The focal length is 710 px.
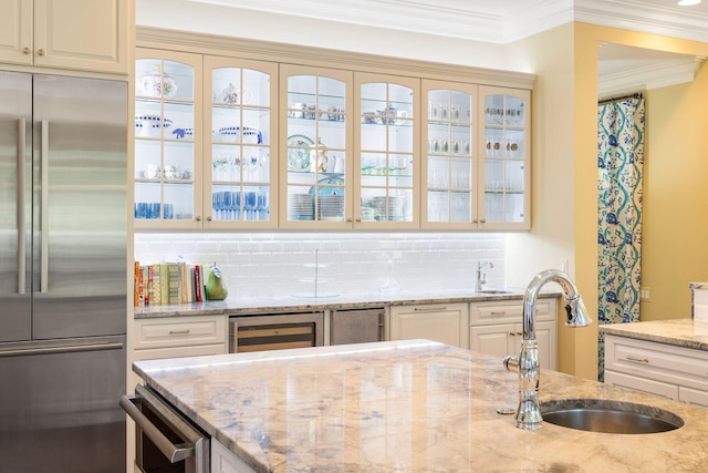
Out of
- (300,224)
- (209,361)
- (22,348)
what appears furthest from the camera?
(300,224)

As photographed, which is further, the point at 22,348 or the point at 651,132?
the point at 651,132

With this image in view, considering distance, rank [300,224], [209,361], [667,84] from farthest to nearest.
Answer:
[667,84]
[300,224]
[209,361]

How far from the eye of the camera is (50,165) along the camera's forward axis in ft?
10.9

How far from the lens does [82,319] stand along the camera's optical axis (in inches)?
133

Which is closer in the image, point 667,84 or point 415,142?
point 415,142

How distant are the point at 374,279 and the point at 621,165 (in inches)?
107

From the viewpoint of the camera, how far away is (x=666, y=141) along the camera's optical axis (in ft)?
19.8

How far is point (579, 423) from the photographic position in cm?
181

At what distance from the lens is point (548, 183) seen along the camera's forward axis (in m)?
5.26

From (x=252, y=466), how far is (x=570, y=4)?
14.7ft

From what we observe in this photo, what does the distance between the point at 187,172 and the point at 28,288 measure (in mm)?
1275

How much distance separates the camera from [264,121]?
4.51m

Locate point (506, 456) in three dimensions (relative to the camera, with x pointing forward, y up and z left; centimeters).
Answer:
(137, -43, -30)

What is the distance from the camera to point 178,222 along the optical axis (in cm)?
420

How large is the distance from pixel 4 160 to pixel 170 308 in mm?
1202

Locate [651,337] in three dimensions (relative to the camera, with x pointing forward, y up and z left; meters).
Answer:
(3.23, -0.46, -1.36)

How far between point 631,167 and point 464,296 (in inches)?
98.8

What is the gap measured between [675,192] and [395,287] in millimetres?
2663

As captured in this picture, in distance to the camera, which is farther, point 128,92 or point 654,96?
point 654,96

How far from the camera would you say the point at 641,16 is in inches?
205

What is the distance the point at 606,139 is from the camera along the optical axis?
6.52 m

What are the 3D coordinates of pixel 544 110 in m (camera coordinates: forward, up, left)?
(5.33, 0.95, -1.44)
